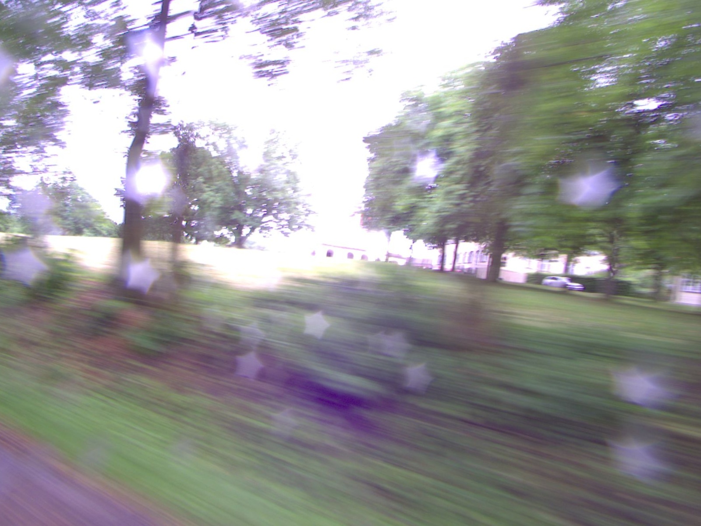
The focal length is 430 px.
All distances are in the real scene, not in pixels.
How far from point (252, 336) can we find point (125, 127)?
129 inches

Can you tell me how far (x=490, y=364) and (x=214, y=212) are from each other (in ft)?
236

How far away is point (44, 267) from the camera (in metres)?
7.55

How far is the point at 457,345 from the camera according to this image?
469 centimetres

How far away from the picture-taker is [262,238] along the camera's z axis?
7093 cm

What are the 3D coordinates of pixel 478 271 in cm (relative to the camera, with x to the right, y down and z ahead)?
(136, 9, 469)

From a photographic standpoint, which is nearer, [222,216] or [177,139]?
[177,139]

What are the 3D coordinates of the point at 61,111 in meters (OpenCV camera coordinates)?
(-4.05, -2.03, 5.94)

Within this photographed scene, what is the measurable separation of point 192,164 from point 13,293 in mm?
5679

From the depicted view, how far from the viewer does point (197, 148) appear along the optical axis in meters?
6.76

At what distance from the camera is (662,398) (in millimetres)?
4012

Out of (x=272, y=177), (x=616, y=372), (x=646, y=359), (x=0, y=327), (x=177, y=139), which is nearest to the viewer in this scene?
(x=616, y=372)

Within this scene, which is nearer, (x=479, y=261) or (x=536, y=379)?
(x=536, y=379)

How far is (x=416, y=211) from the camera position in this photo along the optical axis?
33177 mm

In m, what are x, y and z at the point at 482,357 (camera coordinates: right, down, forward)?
(1.37, 0.94, 4.54)

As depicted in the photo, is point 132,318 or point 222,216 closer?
point 132,318

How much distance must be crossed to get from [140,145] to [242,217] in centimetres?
6287

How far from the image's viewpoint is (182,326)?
18.5ft

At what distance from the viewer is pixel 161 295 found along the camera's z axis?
586 cm

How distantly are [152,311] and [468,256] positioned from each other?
14.3ft

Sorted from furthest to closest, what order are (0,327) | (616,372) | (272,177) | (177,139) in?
(272,177) → (0,327) → (177,139) → (616,372)

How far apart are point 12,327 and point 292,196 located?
225ft

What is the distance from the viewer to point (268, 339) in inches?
215
